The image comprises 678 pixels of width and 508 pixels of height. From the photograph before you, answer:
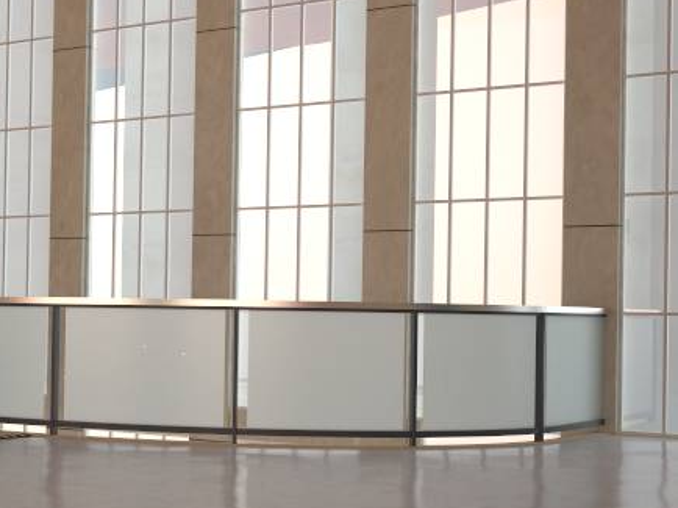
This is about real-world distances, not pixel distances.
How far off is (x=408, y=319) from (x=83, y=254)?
21.9ft

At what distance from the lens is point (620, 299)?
20089mm

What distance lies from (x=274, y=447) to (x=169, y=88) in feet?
31.3

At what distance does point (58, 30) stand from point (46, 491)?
1507cm

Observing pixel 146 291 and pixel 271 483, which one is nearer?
pixel 271 483

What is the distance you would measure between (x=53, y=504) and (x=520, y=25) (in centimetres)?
1237

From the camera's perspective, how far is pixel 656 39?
65.9ft

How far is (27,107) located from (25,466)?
43.8 ft

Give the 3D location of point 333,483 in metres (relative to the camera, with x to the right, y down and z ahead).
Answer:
(-0.06, 2.18, 13.15)

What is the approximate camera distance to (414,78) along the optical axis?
71.7 feet

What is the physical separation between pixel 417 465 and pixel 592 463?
6.85 ft

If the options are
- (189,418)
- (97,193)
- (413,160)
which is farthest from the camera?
(97,193)

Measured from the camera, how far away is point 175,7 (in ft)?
79.6

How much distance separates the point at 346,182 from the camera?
22.4m

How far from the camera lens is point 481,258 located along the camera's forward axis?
834 inches

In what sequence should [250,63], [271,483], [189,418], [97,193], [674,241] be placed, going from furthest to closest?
[97,193] → [250,63] → [674,241] → [189,418] → [271,483]

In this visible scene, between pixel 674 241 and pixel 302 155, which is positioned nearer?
pixel 674 241

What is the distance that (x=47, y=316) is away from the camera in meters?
25.4

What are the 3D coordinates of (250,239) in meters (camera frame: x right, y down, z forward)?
(-1.49, -0.24, 23.26)

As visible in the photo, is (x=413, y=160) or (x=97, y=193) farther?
(x=97, y=193)

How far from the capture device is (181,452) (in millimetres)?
15680

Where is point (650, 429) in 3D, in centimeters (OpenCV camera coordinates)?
(431, 245, 1983)

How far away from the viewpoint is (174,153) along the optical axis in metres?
24.1
